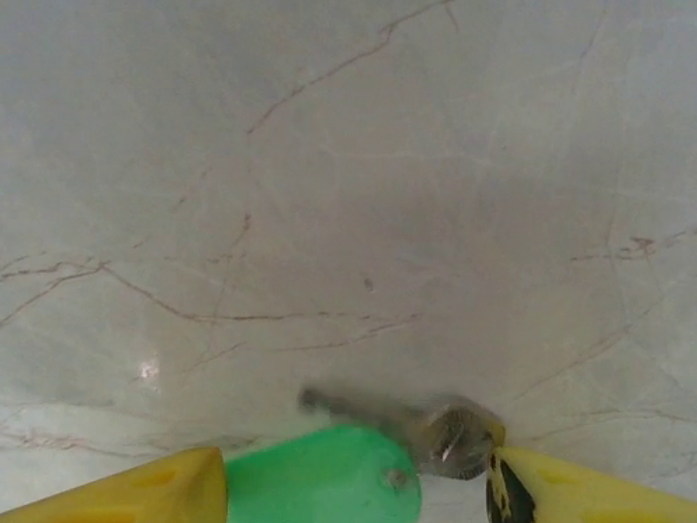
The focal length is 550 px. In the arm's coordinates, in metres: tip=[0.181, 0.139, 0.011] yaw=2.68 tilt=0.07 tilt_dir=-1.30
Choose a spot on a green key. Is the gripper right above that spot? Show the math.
Green key: pixel (312, 505)
Where the gripper would land: (355, 476)
Gap right in the picture ~ -0.007 m
Gap up in the picture ~ -0.006 m
Picture right, in the arm's axes = (cos(yaw), sin(yaw)) = (cos(2.68), sin(2.68)) = (-0.895, 0.445)
Picture up, in the arm's axes = (-sin(yaw), cos(yaw)) = (-0.445, -0.895)
Move = gap right * picture right + gap up * picture up = -0.007 * (-0.895, 0.445) + (-0.006) * (-0.445, -0.895) = (0.009, 0.002) m
Target = tip + move = (0.181, 0.139) + (0.009, 0.002) = (0.190, 0.141) m
Length of the move = sqrt(0.009**2 + 0.002**2) = 0.009 m
Lined up (within 0.02 m)? 0.009 < 0.02, so yes
